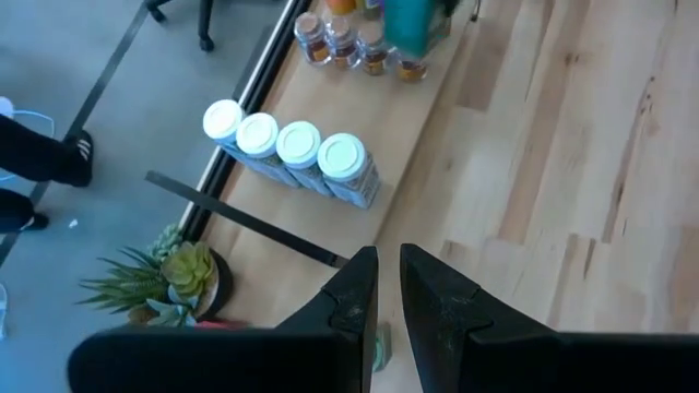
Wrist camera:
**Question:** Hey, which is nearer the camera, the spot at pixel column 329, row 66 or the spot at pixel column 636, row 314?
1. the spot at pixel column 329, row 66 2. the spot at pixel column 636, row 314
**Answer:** 2

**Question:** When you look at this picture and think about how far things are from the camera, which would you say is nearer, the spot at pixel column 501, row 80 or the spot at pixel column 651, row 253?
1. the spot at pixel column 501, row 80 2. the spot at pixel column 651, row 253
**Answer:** 2

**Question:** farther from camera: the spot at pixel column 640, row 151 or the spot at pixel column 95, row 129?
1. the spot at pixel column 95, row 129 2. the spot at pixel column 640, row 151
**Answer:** 1

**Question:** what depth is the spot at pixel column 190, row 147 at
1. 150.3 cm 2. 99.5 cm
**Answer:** 1

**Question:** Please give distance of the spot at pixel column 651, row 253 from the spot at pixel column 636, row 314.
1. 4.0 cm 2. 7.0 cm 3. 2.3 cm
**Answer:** 2

